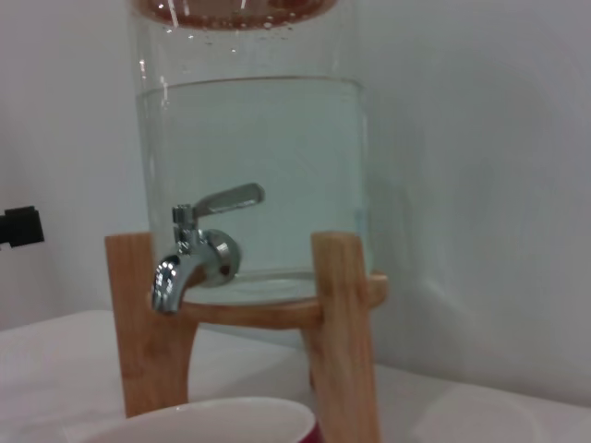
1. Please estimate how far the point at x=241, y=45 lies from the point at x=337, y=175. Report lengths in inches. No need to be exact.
4 in.
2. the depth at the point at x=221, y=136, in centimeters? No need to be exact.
32 cm.
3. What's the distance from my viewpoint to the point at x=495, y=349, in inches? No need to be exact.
18 in.
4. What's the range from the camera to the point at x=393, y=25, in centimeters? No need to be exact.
46 cm.
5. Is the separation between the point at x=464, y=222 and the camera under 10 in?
No.
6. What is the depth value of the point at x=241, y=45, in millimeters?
320 mm.
